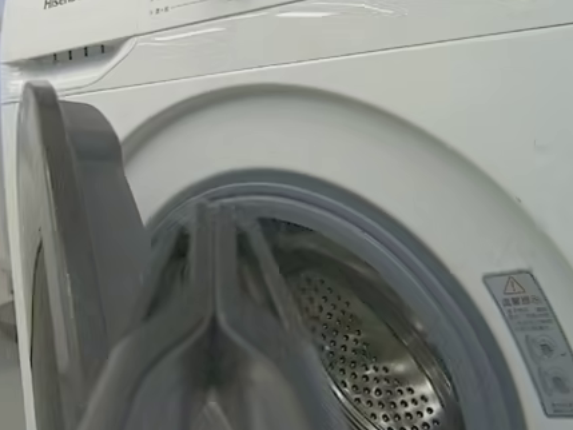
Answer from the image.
Q1. If I'm looking through this camera, how far away is point <413, 140>? Roughly is fine. Tell me briefly.
A1. Estimated at 0.37 metres.

Q2. If I'm looking through this camera, how far away is point <369, 174>? Roughly is fine. Tell me briefly.
A2. Estimated at 0.39 metres.

Q3. If I'm looking through this camera, how far away is point <500, 253>? Roughly is fine. Tell me briefly.
A3. Estimated at 0.37 metres.

Q4. If I'm looking through this camera, how far away is point <175, 39>? Roughly is fine. Tell me briefly.
A4. Estimated at 0.46 metres.

Q5. If I'm looking through this camera, how far away is point <522, 87>? Roughly is fine. Tell me briefly.
A5. Estimated at 0.33 metres.

